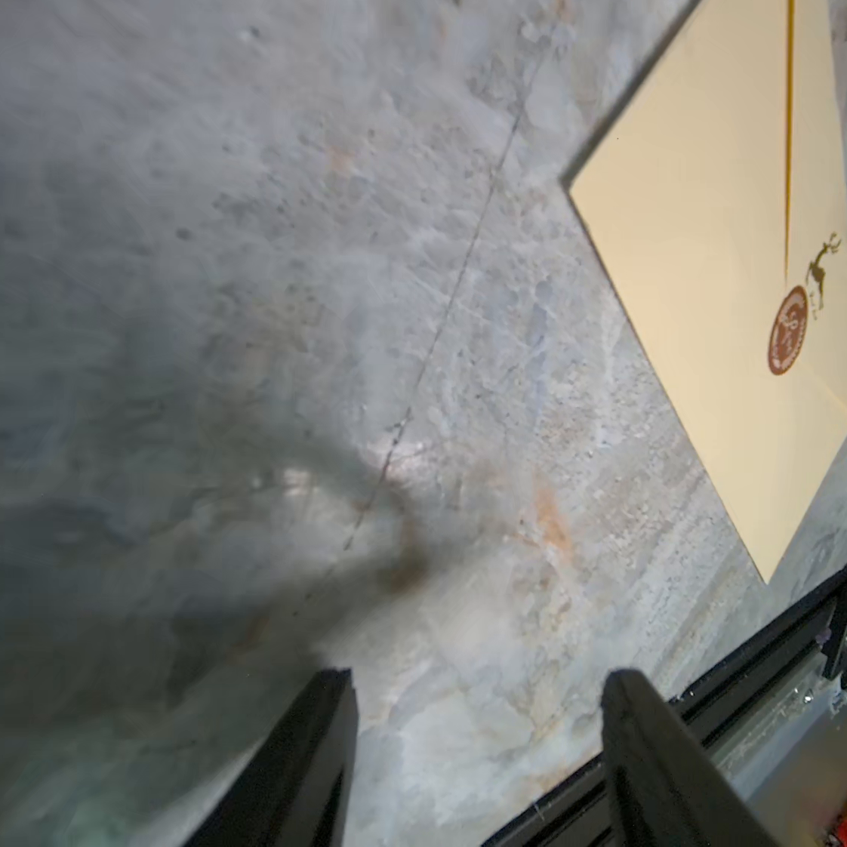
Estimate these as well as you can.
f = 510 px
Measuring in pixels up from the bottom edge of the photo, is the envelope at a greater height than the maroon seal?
yes
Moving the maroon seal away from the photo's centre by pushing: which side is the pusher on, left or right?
left
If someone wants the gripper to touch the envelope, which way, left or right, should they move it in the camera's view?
right
